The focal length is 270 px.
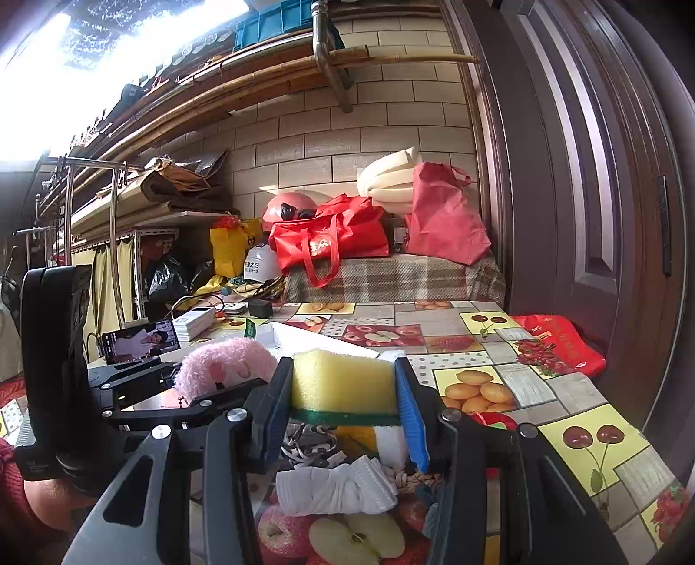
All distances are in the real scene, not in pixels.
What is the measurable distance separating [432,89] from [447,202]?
0.724m

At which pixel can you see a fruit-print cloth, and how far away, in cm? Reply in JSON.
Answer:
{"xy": [521, 378], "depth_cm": 30.3}

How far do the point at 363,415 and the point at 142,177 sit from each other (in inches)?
43.00

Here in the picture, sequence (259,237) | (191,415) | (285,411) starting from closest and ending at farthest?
1. (285,411)
2. (191,415)
3. (259,237)

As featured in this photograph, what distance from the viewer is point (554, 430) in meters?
0.192

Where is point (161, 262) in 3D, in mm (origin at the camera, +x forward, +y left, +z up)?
(1048, 862, 153)

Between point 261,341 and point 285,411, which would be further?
point 261,341

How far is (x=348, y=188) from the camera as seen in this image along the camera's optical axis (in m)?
1.143

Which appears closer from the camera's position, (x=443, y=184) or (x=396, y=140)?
(x=443, y=184)

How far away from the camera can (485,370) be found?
35.0 cm

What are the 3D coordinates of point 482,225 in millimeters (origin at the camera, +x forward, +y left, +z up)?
(720, -420, 211)

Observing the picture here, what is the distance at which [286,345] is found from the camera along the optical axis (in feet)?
1.583

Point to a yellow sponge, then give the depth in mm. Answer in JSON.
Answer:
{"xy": [343, 378], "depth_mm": 97}

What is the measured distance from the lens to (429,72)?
931 millimetres

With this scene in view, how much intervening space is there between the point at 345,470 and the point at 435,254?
724 millimetres

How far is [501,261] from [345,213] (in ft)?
1.808

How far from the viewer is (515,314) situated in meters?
0.737

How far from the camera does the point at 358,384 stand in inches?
3.83

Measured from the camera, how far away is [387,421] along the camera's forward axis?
0.313 feet
